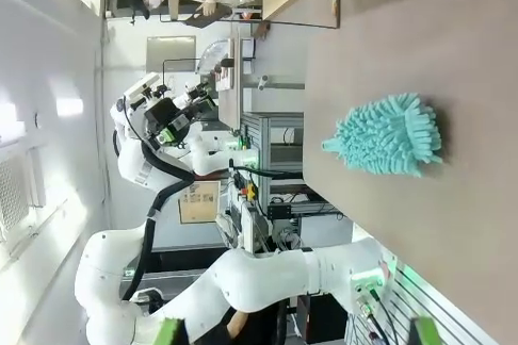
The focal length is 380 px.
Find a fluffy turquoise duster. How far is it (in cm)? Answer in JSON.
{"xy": [389, 135], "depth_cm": 47.2}
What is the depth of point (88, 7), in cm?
439.8
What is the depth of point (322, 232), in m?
2.472
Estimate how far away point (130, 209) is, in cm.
567.4
